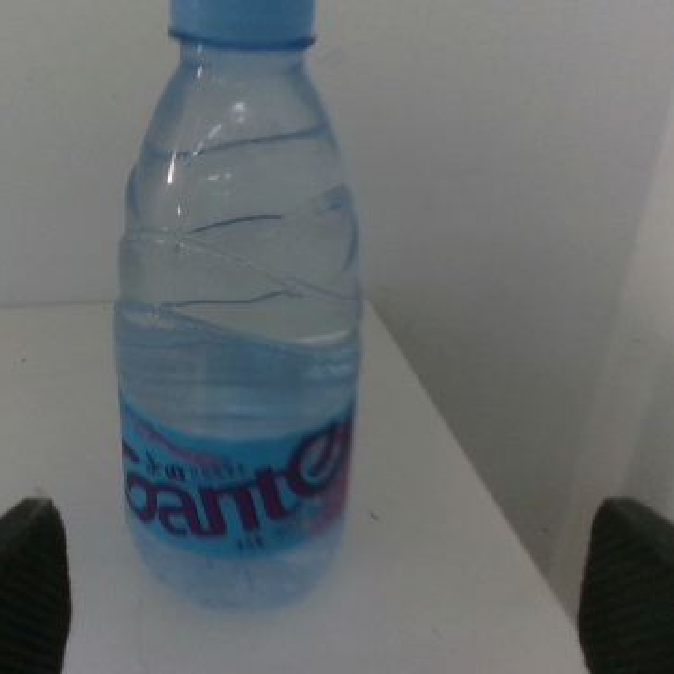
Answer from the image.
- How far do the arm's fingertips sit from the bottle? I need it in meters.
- I estimate 0.095 metres.
